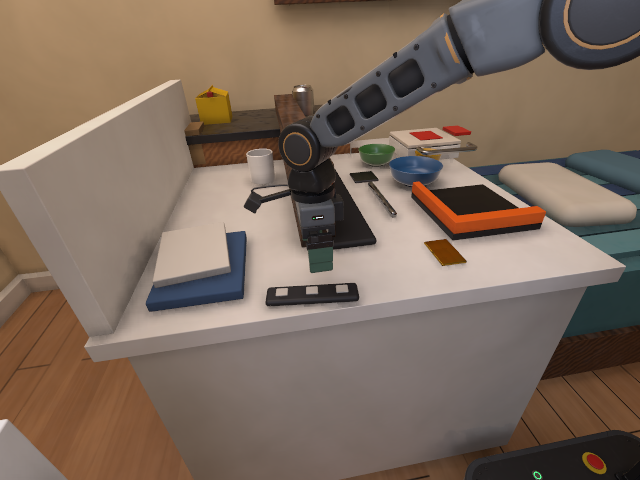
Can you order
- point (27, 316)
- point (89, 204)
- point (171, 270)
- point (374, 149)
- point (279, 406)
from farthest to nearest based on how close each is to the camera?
1. point (27, 316)
2. point (374, 149)
3. point (279, 406)
4. point (171, 270)
5. point (89, 204)

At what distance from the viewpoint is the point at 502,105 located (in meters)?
1.783

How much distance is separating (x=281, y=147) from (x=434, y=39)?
234 mm

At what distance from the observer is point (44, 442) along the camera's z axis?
3.779 feet

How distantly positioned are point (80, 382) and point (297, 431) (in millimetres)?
1089

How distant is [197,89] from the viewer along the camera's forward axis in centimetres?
150.9

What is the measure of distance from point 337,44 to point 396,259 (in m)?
1.242

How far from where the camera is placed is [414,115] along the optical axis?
5.689 feet

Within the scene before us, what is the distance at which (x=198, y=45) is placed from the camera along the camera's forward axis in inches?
56.00

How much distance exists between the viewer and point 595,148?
202.2 centimetres

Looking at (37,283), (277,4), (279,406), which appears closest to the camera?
(279,406)

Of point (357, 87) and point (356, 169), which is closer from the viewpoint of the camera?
point (357, 87)

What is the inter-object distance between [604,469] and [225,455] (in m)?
0.918

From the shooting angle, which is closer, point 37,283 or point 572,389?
point 572,389

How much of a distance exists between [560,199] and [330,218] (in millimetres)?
1130

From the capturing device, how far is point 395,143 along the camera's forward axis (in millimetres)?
1280

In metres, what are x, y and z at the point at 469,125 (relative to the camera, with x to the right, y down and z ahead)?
(0.826, -0.633, 1.812)

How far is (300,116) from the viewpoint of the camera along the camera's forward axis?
1.051 meters

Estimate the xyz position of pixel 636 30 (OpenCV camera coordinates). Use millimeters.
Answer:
(243, -161, 251)

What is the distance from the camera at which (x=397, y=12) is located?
147.8 centimetres

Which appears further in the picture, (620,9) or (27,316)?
(27,316)

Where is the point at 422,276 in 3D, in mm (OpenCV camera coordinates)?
(201, 72, 645)

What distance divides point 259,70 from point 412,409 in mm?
1479
